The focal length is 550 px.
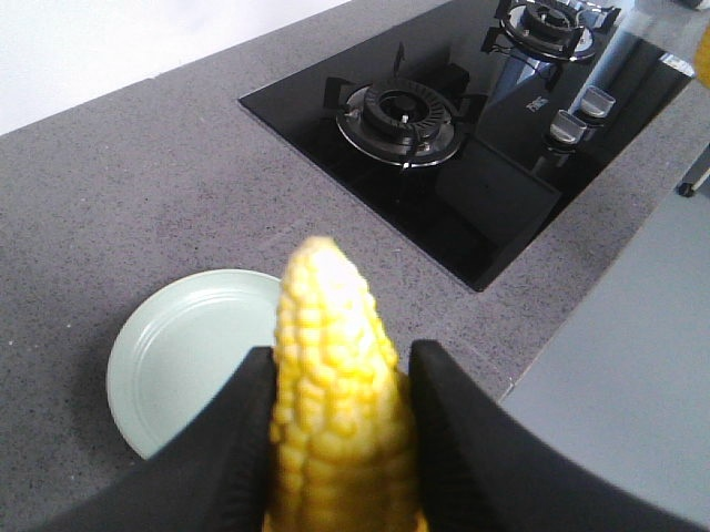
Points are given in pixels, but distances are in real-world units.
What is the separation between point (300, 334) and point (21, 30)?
632 mm

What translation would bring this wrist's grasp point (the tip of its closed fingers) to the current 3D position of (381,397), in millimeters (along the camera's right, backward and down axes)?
(6, 24, -3)

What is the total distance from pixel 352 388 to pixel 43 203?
0.59 metres

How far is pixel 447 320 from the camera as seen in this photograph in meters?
0.57

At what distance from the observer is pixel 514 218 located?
68.1cm

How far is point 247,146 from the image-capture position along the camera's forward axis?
0.69 m

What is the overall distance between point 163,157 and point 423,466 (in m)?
0.64

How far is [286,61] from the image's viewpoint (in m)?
0.82

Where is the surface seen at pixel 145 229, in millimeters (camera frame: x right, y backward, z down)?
(-211, -588, -12)

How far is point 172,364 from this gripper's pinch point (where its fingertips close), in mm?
409

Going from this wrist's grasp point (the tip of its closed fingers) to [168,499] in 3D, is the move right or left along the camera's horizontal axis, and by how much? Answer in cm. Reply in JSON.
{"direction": "left", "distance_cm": 2.1}

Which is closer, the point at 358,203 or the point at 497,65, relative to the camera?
the point at 358,203

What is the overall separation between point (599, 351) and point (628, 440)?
10.14 inches

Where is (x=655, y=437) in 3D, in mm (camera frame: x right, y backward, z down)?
(831, -1475, 525)

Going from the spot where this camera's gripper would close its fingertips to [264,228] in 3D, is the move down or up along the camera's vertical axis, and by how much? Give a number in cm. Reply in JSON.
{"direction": "up", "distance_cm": 4.4}

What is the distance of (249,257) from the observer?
587 mm

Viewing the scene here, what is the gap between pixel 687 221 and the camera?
2.04m

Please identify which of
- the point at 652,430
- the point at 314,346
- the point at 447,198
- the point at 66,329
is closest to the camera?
the point at 314,346

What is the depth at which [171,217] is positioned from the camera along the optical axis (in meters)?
0.60

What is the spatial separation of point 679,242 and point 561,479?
2.22 m

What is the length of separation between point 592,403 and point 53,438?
1.43 meters

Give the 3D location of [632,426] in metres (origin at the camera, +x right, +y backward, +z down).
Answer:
(0.777, -1.486, 0.499)

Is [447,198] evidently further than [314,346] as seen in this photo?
Yes

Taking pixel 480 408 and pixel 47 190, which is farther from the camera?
pixel 47 190

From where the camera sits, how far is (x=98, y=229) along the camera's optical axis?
22.79 inches

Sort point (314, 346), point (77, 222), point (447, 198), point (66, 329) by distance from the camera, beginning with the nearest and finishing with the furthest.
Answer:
point (314, 346)
point (66, 329)
point (77, 222)
point (447, 198)

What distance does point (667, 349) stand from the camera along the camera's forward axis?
1661 millimetres
